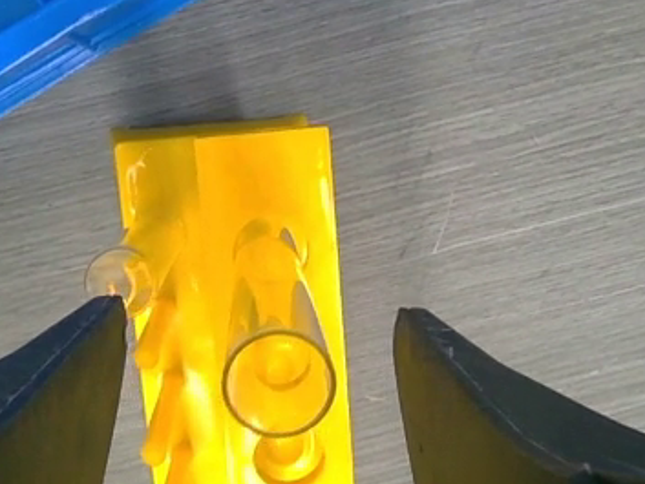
Query: How far does the camera sit from the surface at 320,218?
1. 5 centimetres 2. 41 centimetres 3. 10 centimetres 4. 21 centimetres
Result: 4.
Query: Depth of the surface at 335,344 from the viewer?
1. 37 centimetres 2. 21 centimetres
Result: 2.
Query: I want to know how far the surface at 337,415 is from the camera.
1. 22 centimetres 2. 10 centimetres 3. 47 centimetres
Result: 1.
Query: Can you estimate how far the surface at 567,147 is from the surface at 337,415?
1. 10 centimetres 2. 16 centimetres 3. 25 centimetres
Result: 2.
Query: Work out how far the surface at 567,147 is from the camera's viewpoint.
1. 19 centimetres 2. 31 centimetres
Result: 2.
